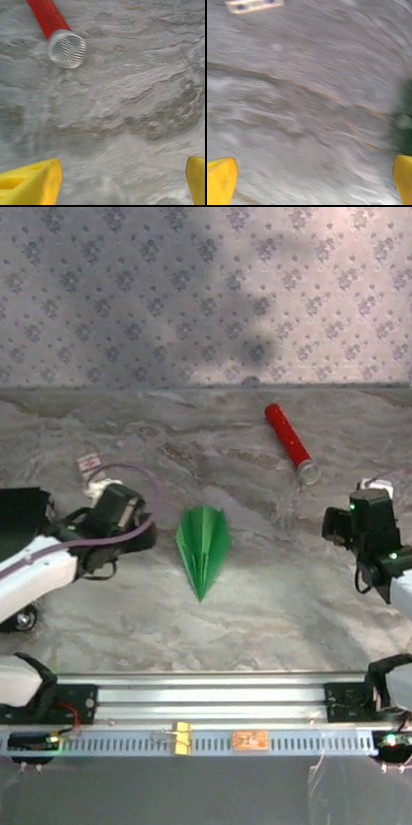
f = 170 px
(1) Determine the left-right offset of the red cylinder located at [49, 19] from the fingertips. Use cm. Leave out the unit. Count right as positive.
Solution: -10.6
(2) How far ahead, along the approach direction, is the red cylinder located at [49, 19] from the gripper fingers, in cm? Leave out the unit.
Solution: 20.0
(3) Should the gripper go up or down in the onboard camera view so it's aimed squarely at the red cylinder located at [49, 19]?
Solution: up
